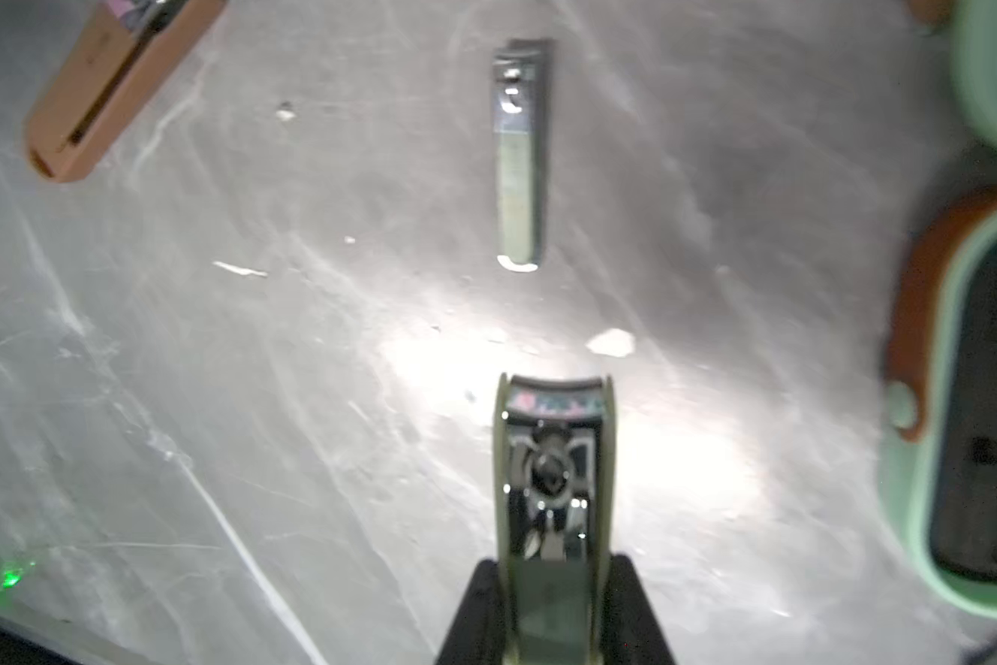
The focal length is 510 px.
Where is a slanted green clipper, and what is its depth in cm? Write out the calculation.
Location: (543, 511)
Edge pixels: (500, 562), (608, 562)
Apparent size = 608 - 500 = 108 px
Physical size ≈ 1.7 cm
Distance from the camera = focal length · physical size / apparent size = 510 · 1.7 / 108 = 8.0 cm
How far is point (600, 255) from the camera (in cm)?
14.8
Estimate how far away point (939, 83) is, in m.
0.13
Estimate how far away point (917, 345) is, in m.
0.13
